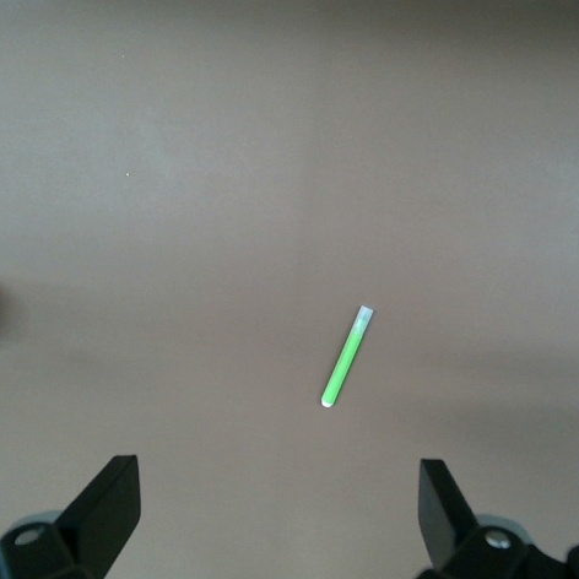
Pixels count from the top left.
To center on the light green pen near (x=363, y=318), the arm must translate right.
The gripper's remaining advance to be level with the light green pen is four hundred six millimetres.
